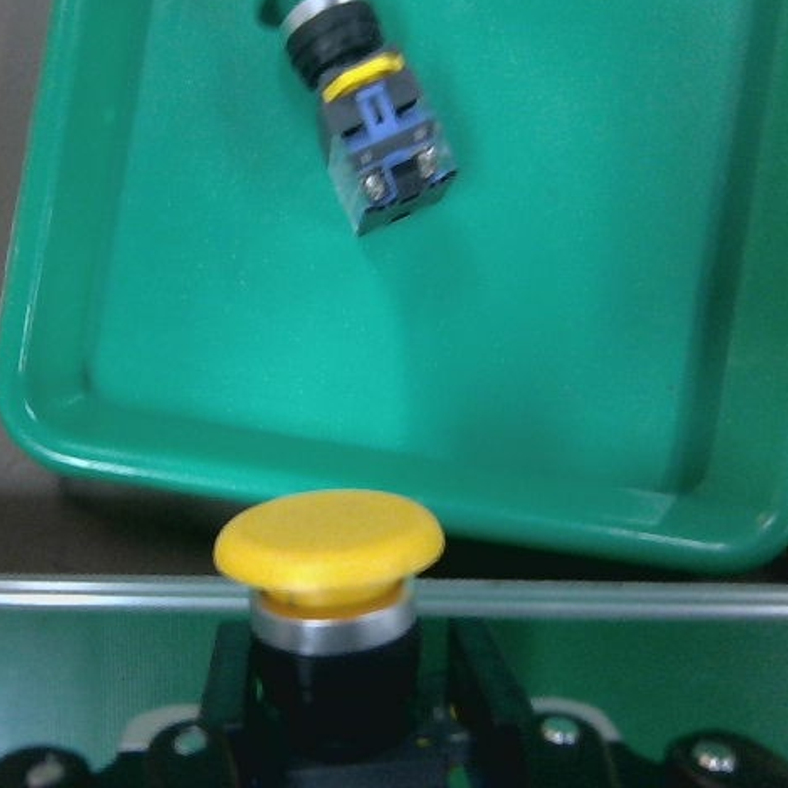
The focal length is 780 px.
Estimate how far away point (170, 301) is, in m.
0.260
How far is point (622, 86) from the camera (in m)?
0.258
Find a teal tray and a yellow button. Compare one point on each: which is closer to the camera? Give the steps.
Teal tray: pixel (570, 358), depth ≈ 25.8 cm
Yellow button: pixel (325, 553), depth ≈ 13.5 cm
Comparison: 13.5 < 25.8
Closer to the camera: yellow button
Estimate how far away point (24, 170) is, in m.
0.240
